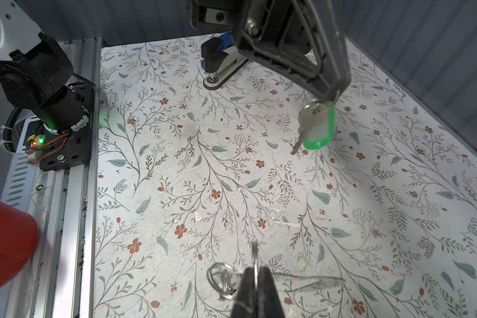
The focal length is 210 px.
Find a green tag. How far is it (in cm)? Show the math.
Location: (319, 129)
Edges: (313, 149), (333, 107)
Size in the image = √((333 − 313)² + (149 − 107)²) = 47 px
Real size ≈ 2.9 cm
Depth = focal length × real size ÷ size in the image = 210 × 2.9 ÷ 47 = 13.0 cm
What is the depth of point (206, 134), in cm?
41.9
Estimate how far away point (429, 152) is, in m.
0.43
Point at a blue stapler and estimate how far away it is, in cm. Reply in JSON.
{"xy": [219, 61], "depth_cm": 46.4}
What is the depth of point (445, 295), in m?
0.29
